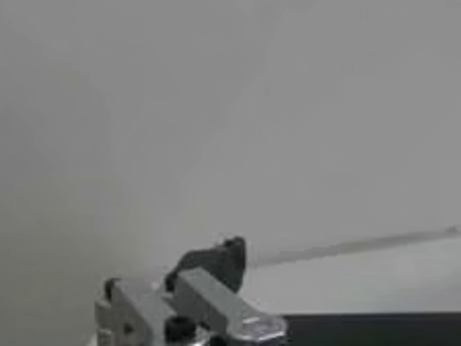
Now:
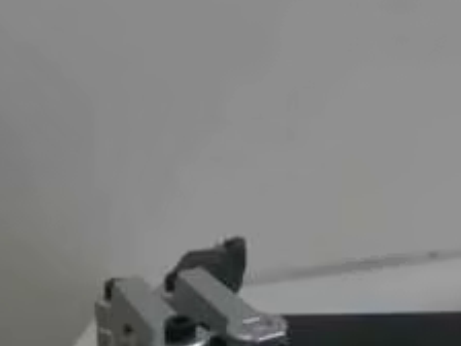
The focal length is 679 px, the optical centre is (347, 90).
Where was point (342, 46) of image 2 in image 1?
[359, 25]
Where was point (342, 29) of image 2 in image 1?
[359, 9]
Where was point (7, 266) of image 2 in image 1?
[32, 251]
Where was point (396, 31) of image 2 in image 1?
[412, 10]
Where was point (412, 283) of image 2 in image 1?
[433, 258]
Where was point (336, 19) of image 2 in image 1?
out of view
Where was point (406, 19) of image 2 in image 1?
out of view
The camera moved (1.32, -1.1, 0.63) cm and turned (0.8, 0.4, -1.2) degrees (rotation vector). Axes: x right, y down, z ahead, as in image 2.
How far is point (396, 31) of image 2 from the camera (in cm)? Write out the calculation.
Match in image 1: (412, 10)
Lens distortion: small
With the camera's turn undone = (412, 10) rotated by (-0.8, -0.4, 1.2) degrees = (409, 21)
Disparity in x = 409 - 396 = 13 px
Pixels from centre = 409 - 347 = 62 px
Depth = (focal length * move right - pixels from centre * move ahead) / disparity = (679 * 1.32 - 62 * 0.63) / 13 = (896.28 - 39.06) / 13 = 857.22 / 13 = 65.9 cm
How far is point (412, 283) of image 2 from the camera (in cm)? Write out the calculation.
Match in image 1: (433, 258)
Lens distortion: small
With the camera's turn undone = (433, 258) rotated by (-0.8, -0.4, 1.2) degrees = (425, 270)
Disparity in x = 425 - 412 = 13 px
Pixels from centre = 425 - 347 = 78 px
Depth = (focal length * move right - pixels from centre * move ahead) / disparity = (679 * 1.32 - 78 * 0.63) / 13 = (896.28 - 49.14) / 13 = 847.14 / 13 = 65.2 cm
